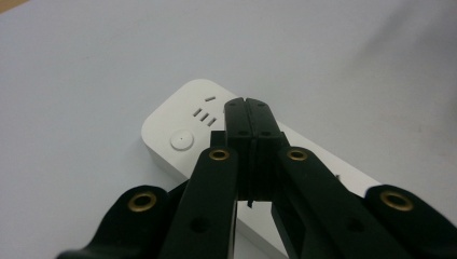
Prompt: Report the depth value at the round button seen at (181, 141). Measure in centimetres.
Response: 14.8 centimetres

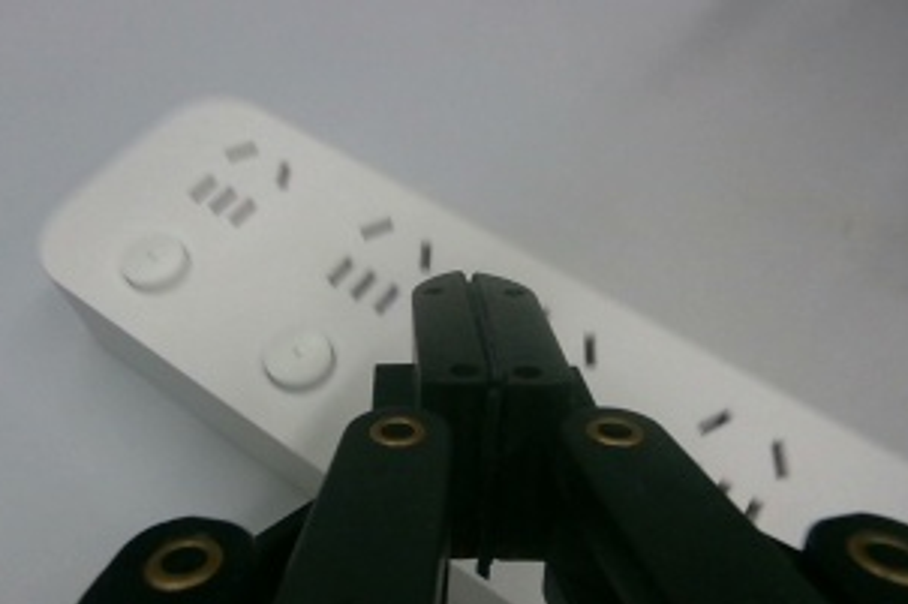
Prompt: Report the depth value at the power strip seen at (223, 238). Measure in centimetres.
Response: 15.1 centimetres

